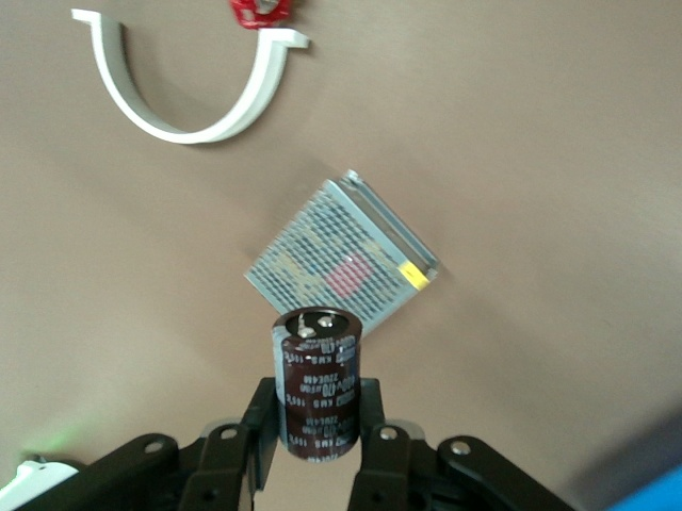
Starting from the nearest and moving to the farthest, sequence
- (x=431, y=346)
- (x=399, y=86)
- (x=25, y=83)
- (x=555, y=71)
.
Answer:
1. (x=555, y=71)
2. (x=399, y=86)
3. (x=431, y=346)
4. (x=25, y=83)

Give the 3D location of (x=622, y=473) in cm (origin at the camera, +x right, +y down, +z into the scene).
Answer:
(21.8, 16.7, 32.0)

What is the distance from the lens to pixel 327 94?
1.016ft

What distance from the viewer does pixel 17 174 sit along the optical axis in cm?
43.0

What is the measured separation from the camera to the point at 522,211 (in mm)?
291

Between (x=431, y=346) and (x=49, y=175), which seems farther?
(x=49, y=175)

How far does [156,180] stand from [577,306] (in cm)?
36.7

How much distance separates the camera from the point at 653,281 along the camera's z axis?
10.93 inches

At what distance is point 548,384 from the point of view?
1.047 ft

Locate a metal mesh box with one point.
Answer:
(331,256)

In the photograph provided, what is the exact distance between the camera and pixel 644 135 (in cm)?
25.7

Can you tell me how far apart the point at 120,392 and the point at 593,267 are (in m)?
0.494

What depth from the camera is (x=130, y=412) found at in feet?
1.572

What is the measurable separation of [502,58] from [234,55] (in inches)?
7.86

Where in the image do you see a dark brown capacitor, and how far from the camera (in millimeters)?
(318, 373), 130 millimeters

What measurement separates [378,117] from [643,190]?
182 mm

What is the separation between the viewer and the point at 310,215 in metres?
0.304

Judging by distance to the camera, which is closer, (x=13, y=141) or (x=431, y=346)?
(x=431, y=346)

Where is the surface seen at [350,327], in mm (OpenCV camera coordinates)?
(2, 23, 139)
